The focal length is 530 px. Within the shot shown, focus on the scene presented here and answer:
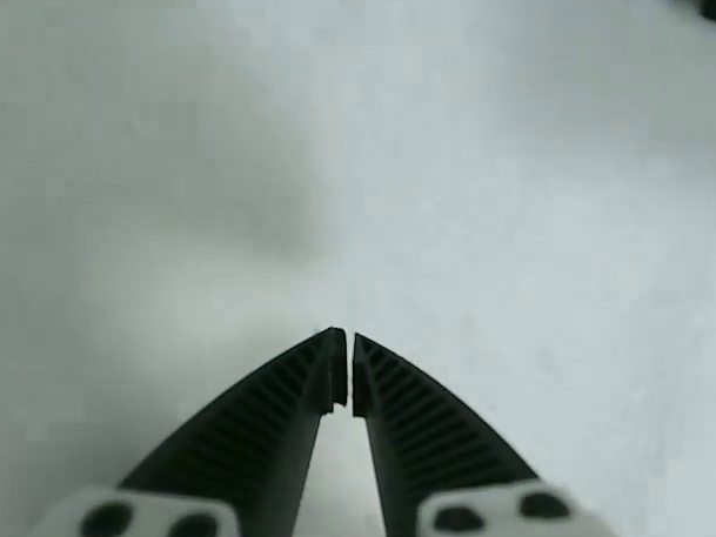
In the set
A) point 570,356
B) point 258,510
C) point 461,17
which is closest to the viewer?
point 258,510

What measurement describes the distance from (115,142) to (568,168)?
4.71 inches

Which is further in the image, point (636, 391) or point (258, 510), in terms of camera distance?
point (636, 391)

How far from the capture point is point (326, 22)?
12.9cm

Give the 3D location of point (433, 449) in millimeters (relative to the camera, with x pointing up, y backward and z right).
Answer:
(-31, -91, 13)

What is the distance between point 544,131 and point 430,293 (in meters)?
0.053

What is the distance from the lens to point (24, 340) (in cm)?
17.1

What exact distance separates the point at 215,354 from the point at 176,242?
37 mm

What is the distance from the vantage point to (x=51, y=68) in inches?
5.45

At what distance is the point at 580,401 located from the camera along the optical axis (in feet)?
0.533

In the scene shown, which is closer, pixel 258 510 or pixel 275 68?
pixel 258 510

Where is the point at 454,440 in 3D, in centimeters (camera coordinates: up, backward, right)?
(-3.0, -9.3, 1.7)

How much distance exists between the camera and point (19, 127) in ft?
0.476

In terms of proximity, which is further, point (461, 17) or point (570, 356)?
point (570, 356)

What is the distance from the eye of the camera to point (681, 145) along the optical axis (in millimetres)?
133

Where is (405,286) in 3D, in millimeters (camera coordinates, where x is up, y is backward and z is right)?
(-5, -153, 13)

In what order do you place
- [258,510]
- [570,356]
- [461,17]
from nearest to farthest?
[258,510], [461,17], [570,356]

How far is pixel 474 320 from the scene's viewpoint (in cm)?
15.5

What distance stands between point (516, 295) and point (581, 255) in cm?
2.0

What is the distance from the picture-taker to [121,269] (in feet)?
0.520

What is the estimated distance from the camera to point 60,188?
0.494ft

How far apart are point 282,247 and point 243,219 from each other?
13 millimetres

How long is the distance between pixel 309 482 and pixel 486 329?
0.081 m
